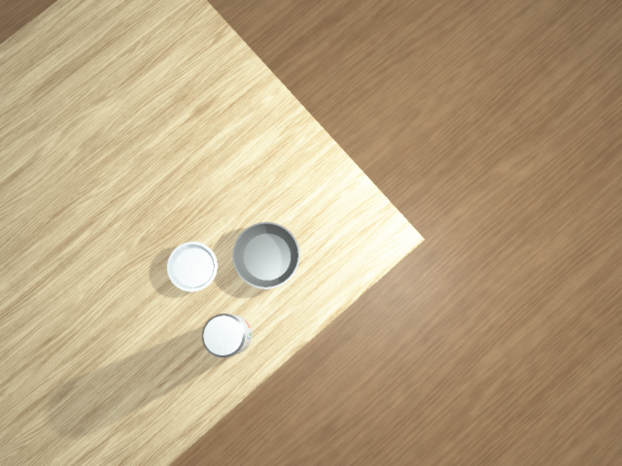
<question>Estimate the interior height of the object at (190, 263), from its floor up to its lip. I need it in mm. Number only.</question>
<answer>14</answer>
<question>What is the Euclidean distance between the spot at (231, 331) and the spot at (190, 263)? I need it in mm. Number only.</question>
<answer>186</answer>
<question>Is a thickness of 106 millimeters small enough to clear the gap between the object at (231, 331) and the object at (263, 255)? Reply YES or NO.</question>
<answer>NO</answer>
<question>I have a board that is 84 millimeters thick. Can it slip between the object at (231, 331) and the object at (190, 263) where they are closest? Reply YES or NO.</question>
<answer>NO</answer>
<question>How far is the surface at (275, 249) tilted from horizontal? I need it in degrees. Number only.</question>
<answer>0</answer>
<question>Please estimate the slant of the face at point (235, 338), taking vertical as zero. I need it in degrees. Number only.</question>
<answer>90</answer>
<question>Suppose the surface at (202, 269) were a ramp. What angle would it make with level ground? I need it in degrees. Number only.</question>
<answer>0</answer>
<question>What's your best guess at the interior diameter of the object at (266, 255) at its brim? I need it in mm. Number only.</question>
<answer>108</answer>
